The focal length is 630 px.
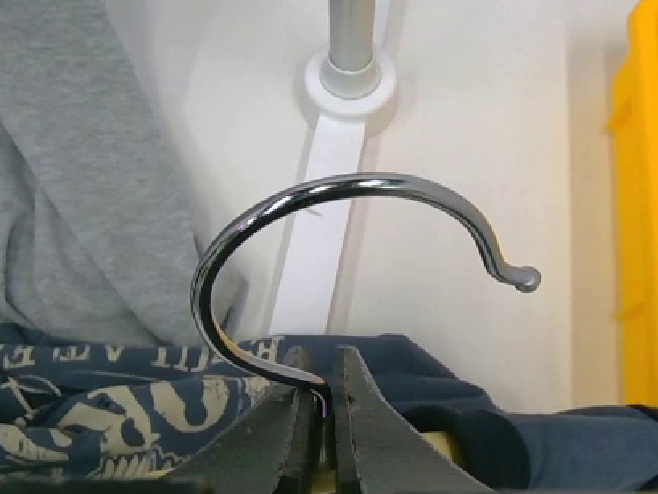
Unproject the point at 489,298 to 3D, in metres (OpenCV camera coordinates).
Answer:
(0.092, 0.030, 0.358)

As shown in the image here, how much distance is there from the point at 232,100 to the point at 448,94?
0.138 meters

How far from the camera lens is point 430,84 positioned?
1.351 feet

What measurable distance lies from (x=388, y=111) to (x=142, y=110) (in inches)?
5.67

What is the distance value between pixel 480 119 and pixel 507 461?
0.306 m

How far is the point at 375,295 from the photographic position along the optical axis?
35.5 centimetres

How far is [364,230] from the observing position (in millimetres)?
370

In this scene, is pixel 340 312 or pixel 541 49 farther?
pixel 541 49

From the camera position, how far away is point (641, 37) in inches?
14.06

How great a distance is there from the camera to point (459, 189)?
0.384 m

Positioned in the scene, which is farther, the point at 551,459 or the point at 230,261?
the point at 230,261

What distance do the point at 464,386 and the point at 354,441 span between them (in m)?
0.220

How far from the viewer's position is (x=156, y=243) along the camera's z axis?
328 mm

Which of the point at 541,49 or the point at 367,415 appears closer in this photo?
the point at 367,415

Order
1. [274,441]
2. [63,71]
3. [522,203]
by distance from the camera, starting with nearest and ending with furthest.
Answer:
[274,441] → [63,71] → [522,203]

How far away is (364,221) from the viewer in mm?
372

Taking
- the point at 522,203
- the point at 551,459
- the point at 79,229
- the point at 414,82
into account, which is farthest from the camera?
the point at 414,82

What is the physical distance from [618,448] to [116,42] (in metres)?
0.318

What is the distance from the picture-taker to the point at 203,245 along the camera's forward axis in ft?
1.170

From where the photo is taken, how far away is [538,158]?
39.5 centimetres

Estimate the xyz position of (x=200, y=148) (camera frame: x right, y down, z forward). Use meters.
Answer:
(-0.077, -0.059, 0.385)

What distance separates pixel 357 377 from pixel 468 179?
284mm

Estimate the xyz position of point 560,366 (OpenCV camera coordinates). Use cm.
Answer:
(12.9, 6.6, 34.5)
